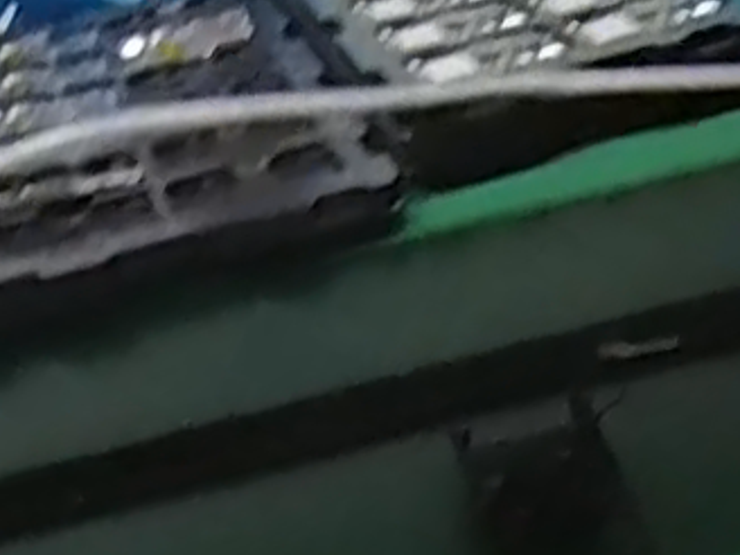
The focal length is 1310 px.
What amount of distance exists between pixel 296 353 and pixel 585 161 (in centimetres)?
25.8

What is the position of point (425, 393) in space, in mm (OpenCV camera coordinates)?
(34, 72, 809)

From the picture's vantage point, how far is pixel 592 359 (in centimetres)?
79.0

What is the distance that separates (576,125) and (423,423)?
0.323 metres

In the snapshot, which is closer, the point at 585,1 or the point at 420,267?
the point at 420,267

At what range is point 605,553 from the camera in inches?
26.16

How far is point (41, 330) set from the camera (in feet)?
2.990

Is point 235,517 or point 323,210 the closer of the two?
point 235,517

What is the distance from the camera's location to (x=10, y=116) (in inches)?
46.62

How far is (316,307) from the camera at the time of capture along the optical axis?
96.4 centimetres

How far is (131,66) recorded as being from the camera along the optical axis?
4.038ft

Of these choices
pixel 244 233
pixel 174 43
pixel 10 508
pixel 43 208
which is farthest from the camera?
pixel 174 43

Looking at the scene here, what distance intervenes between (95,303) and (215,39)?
1.366ft

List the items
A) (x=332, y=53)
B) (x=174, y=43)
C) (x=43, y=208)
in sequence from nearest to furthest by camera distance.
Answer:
1. (x=43, y=208)
2. (x=332, y=53)
3. (x=174, y=43)

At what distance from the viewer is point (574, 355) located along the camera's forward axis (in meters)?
0.793

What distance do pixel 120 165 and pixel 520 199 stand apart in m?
0.319

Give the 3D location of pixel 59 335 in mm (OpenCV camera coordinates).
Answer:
(-211, 40, 913)

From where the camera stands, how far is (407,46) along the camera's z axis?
3.601 ft

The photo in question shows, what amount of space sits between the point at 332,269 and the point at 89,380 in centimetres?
18.6

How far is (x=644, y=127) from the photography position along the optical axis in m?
1.007

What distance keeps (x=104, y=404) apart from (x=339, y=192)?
220 mm

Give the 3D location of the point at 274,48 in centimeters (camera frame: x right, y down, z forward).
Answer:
(-8.5, -20.6, 119.7)

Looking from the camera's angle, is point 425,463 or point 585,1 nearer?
point 425,463
